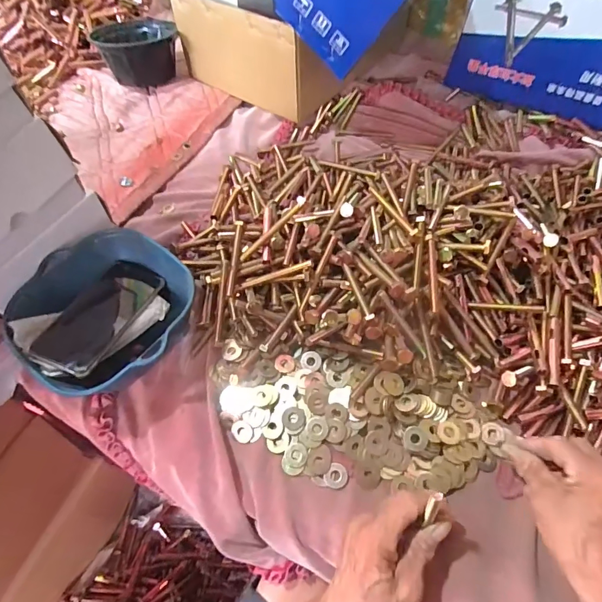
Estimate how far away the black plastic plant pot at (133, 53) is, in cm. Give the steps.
Edges: (89, 38), (176, 38)
True size ≈ 17.3 cm
Size in the image = 176 − 89 = 87 px
Focal length ≈ 410 px
Distance from the camera = focal length × true size / size in the image = 410 × 17.3 / 87 = 81.5 cm
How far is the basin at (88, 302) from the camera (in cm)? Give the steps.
Edges: (158, 243), (39, 382)
True size ≈ 22.0 cm
Size in the image = √((158 − 39)² + (382 − 243)²) = 183 px
Distance from the camera = focal length × true size / size in the image = 410 × 22.0 / 183 = 49.3 cm
